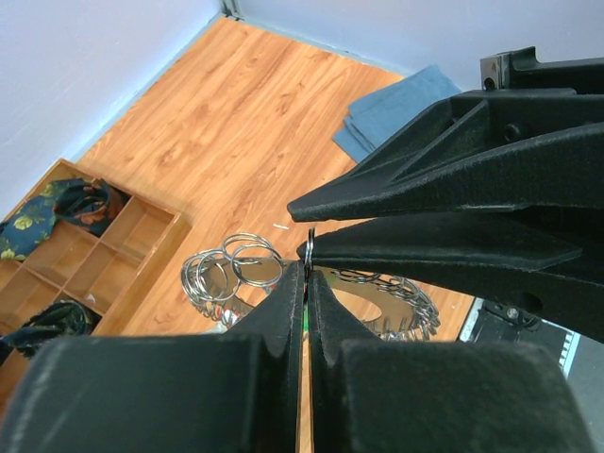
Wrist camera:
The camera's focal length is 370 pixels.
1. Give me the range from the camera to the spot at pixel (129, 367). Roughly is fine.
~3 cm
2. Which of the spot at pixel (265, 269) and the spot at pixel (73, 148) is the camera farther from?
The spot at pixel (73, 148)
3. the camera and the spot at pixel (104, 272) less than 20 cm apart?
No
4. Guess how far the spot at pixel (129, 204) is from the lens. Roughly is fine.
~57 cm
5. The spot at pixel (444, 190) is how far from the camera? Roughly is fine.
~10 cm
